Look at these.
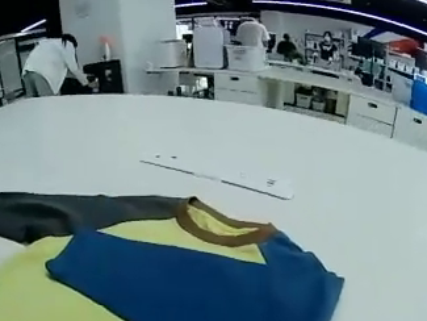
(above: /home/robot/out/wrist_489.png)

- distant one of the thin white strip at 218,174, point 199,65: point 199,65
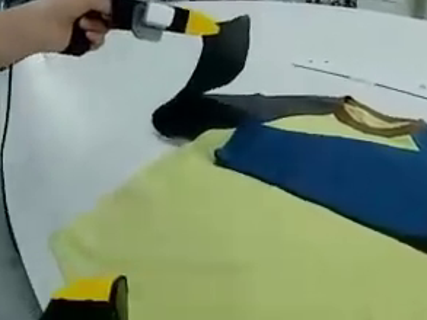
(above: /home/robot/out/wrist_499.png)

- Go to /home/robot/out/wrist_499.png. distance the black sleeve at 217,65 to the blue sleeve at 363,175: 21 cm
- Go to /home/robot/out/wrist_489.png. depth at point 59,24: 292 cm
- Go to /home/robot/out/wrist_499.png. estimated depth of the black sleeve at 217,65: 35 cm
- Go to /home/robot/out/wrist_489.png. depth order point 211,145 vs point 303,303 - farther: point 211,145
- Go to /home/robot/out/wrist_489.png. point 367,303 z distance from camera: 25 cm
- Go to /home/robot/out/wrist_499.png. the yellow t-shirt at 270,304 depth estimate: 22 cm
